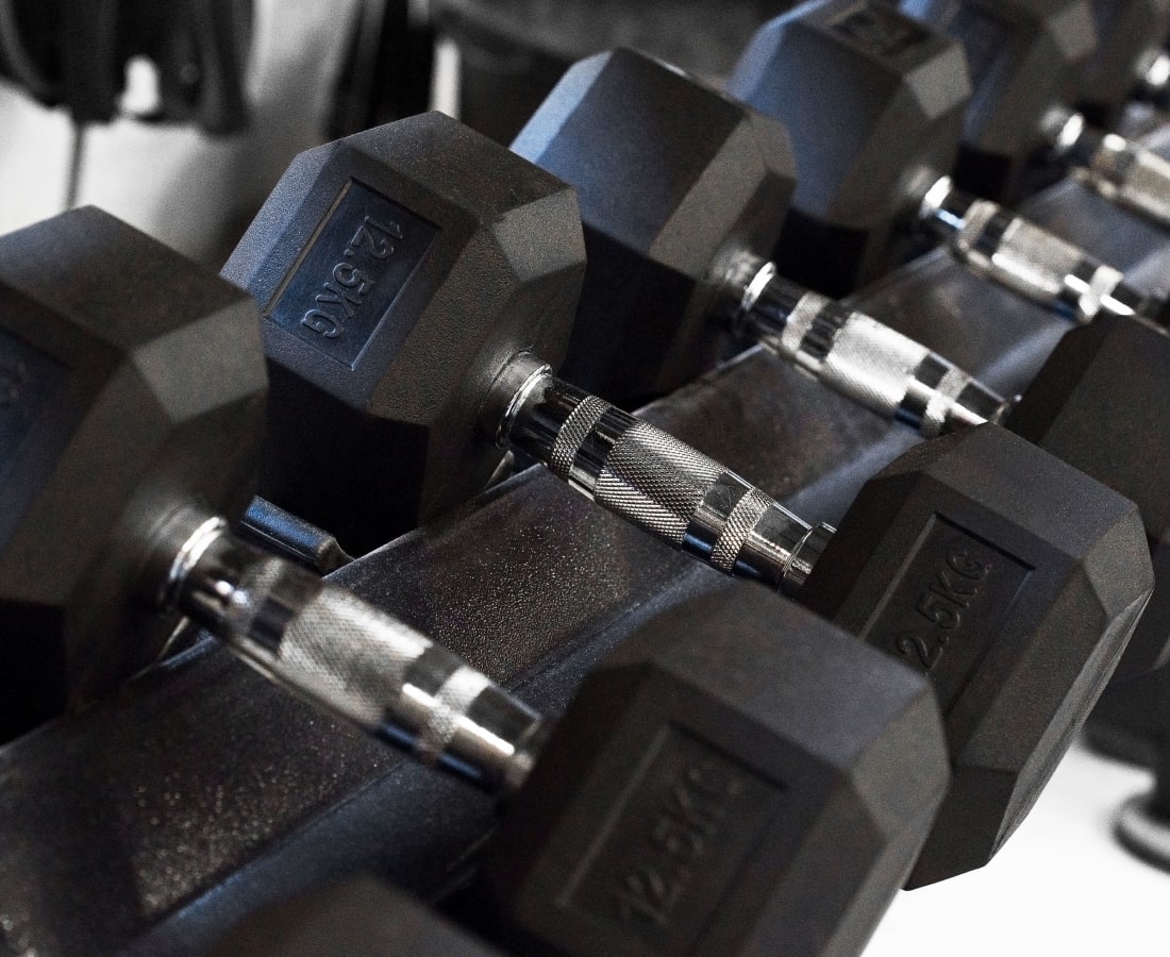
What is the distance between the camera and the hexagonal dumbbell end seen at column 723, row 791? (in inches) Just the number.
23.6

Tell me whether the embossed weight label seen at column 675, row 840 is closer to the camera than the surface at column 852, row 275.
yes

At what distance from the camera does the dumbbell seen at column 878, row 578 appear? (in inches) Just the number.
27.5

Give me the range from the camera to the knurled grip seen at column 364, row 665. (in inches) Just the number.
25.6

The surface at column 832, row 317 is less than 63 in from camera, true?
yes

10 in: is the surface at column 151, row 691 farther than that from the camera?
yes

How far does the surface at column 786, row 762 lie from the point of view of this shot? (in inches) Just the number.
23.5

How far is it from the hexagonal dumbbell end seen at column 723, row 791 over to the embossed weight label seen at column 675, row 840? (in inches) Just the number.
0.7

